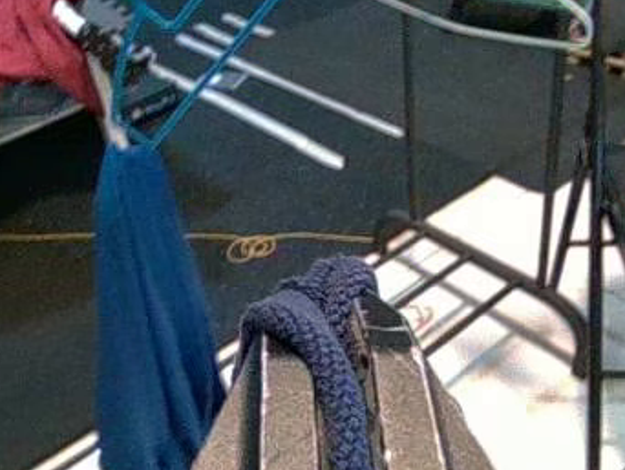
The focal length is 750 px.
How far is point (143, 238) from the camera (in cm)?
72.9
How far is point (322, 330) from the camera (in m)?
0.09
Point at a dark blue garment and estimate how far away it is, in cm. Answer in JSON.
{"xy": [159, 388], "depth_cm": 82.8}
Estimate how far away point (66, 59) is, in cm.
162.6
